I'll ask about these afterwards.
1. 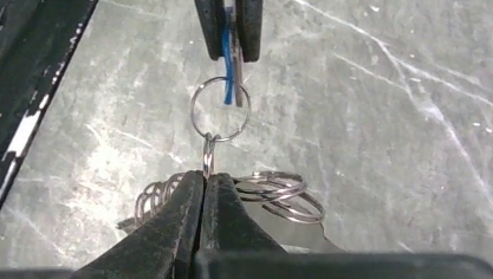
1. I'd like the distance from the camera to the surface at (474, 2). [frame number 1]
16.1 inches
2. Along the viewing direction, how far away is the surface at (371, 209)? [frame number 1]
13.2 inches
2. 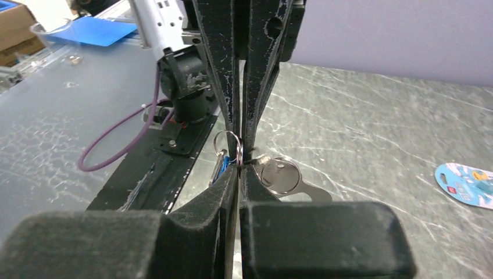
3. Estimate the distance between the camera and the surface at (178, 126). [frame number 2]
18.7 inches
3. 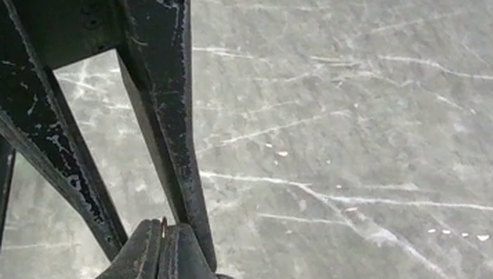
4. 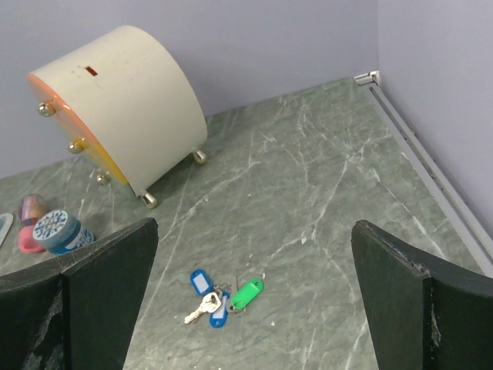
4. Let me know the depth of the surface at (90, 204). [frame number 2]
14.6 inches
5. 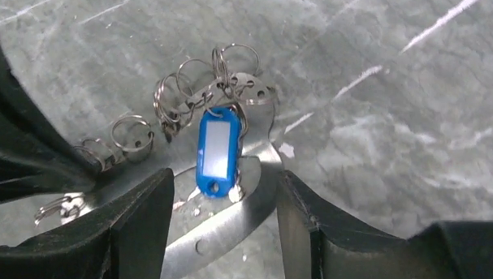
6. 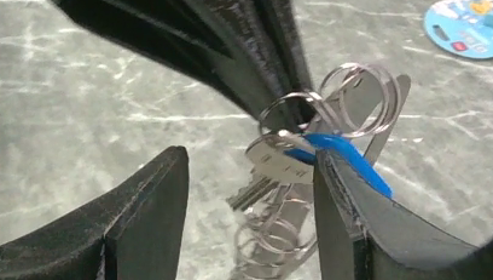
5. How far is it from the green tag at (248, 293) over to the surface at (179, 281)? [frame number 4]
4.3 inches
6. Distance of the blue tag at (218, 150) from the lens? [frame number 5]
7.3 inches
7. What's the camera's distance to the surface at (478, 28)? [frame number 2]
21.0 inches
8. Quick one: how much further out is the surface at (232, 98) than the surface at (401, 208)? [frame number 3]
3.2 inches
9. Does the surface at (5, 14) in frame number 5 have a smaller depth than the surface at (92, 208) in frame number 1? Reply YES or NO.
YES
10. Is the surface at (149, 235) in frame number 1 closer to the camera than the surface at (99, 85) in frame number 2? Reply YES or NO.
YES
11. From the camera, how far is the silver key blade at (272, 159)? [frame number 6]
6.4 inches
